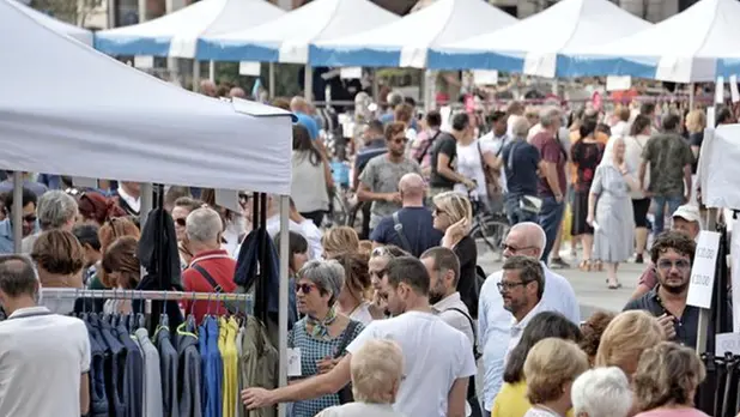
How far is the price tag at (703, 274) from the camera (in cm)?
1725.0
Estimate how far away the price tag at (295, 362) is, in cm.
1698.4
